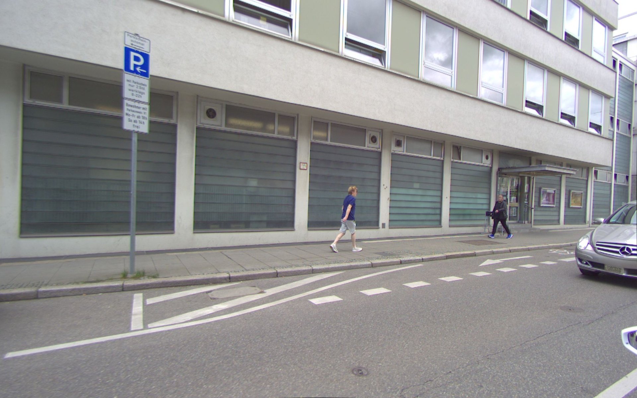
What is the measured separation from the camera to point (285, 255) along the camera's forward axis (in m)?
7.56

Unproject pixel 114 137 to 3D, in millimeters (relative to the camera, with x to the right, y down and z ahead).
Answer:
(-4764, -1425, 7556)

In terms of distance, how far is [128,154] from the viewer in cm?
772

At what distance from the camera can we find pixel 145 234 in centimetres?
789

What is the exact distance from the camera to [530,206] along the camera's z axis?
1728 cm

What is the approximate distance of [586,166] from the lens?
67.6 ft

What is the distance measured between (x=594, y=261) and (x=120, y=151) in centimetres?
1072

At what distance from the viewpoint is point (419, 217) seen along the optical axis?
12976 millimetres

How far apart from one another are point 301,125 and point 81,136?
18.1 feet

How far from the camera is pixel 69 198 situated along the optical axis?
282 inches

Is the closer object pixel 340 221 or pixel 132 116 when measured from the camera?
pixel 132 116

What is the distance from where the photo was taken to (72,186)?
718cm

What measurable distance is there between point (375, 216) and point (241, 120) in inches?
222

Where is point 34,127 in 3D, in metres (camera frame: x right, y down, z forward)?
(-5.97, -1.47, 6.80)

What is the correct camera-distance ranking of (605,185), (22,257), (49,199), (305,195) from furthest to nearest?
(605,185), (305,195), (49,199), (22,257)

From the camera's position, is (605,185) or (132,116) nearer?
(132,116)

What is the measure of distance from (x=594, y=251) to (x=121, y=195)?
10.5m

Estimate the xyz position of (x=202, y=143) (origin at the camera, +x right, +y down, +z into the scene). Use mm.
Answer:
(-3101, -1449, 8561)

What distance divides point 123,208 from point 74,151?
1540 mm

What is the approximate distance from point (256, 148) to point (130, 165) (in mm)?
3161

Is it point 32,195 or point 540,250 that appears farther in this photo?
point 540,250

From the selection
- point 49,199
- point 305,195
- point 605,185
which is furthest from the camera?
point 605,185

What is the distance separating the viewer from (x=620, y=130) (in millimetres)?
23118
